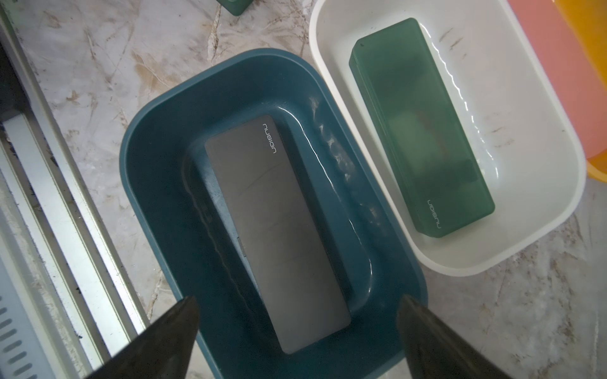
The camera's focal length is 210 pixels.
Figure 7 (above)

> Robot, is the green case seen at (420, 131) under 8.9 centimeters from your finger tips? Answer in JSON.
{"answer": false}
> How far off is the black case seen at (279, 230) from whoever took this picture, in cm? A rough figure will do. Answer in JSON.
{"answer_cm": 20}
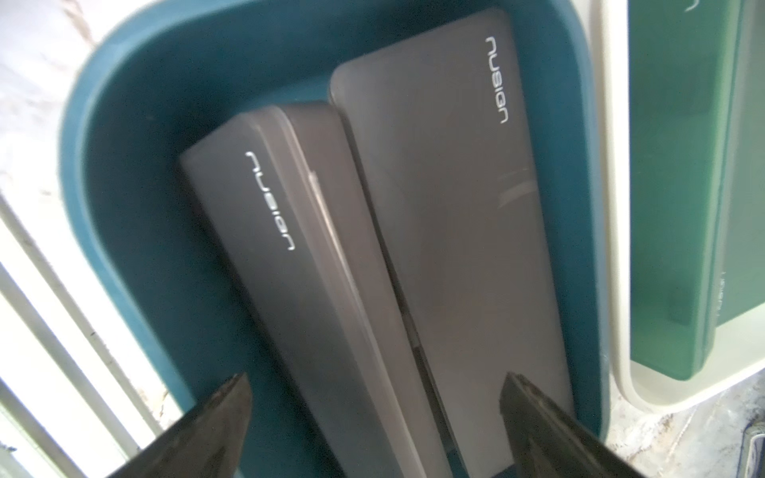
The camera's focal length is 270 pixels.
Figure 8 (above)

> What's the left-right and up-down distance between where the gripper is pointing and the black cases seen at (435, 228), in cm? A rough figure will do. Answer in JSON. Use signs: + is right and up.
{"right_cm": 2, "up_cm": 4}
